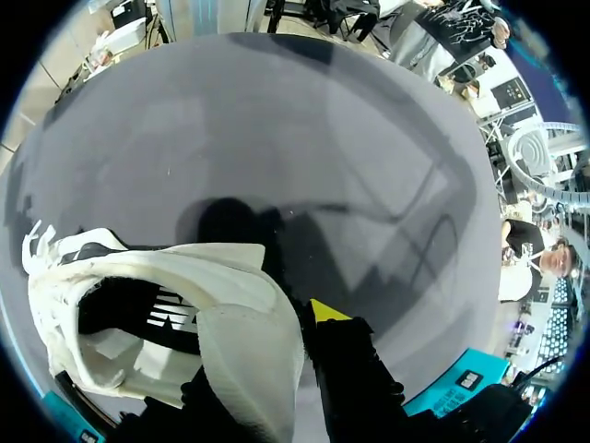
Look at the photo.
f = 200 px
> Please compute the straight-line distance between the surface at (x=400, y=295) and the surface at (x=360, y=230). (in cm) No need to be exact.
10 centimetres
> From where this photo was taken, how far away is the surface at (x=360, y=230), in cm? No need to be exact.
19 centimetres
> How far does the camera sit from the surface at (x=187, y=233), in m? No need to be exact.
0.15 metres
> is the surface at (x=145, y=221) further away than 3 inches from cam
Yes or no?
yes
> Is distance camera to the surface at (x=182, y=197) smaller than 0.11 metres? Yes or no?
no
